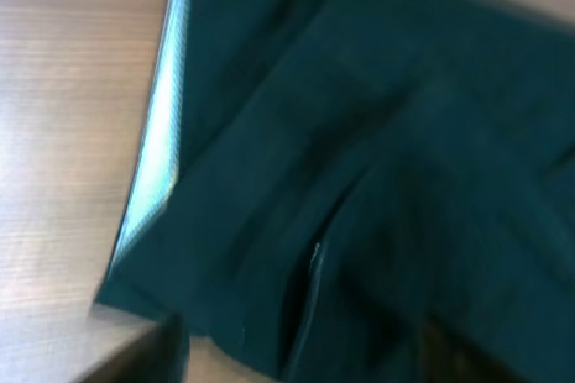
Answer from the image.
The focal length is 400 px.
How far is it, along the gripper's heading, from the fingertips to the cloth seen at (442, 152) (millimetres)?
156 millimetres
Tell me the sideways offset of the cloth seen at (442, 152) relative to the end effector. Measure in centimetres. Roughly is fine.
8 centimetres to the right
